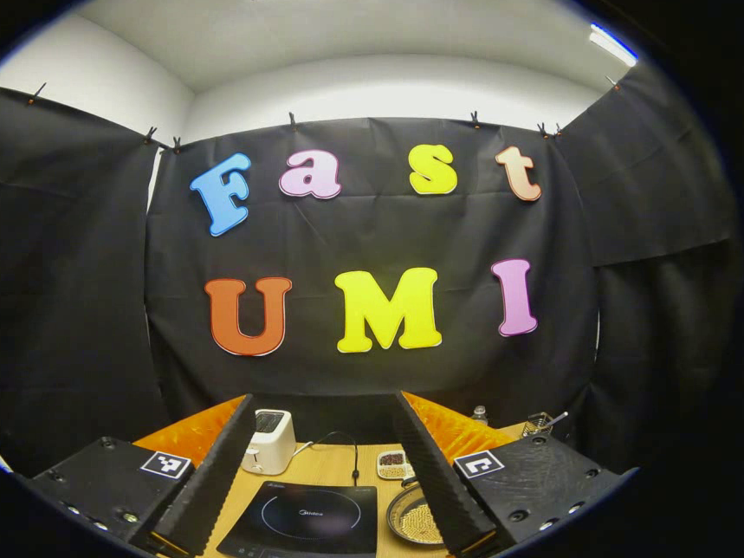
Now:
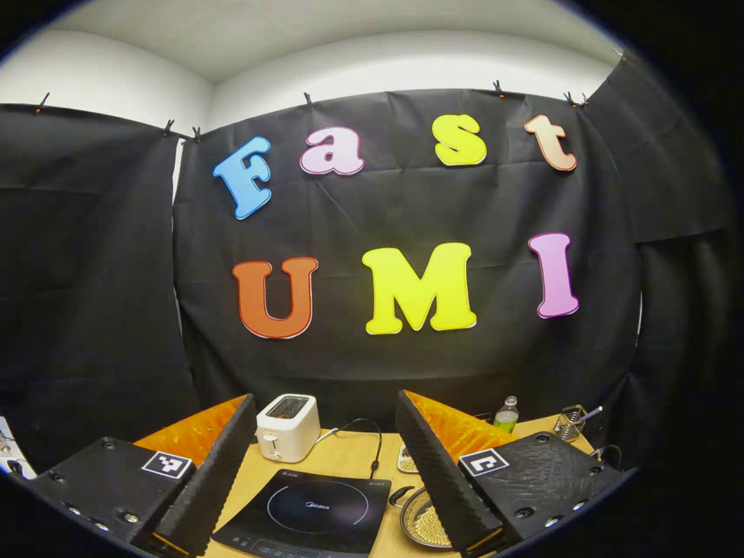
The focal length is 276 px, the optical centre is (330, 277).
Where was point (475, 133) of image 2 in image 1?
[448, 164]
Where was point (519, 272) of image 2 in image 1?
[482, 295]
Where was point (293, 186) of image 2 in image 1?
[270, 207]
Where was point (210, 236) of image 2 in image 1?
[183, 251]
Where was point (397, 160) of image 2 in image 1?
[373, 187]
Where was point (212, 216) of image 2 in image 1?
[187, 230]
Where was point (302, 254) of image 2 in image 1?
[276, 274]
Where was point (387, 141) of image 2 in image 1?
[365, 167]
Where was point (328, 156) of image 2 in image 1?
[307, 179]
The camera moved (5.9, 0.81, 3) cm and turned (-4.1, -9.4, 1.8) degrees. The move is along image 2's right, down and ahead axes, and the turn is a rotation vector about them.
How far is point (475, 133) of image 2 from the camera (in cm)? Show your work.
Match in image 1: (448, 164)
Lens distortion: too large to triangulate
Depth: about 72.8 cm
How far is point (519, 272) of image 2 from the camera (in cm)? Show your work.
Match in image 1: (482, 295)
Lens distortion: too large to triangulate
Depth: about 68.3 cm
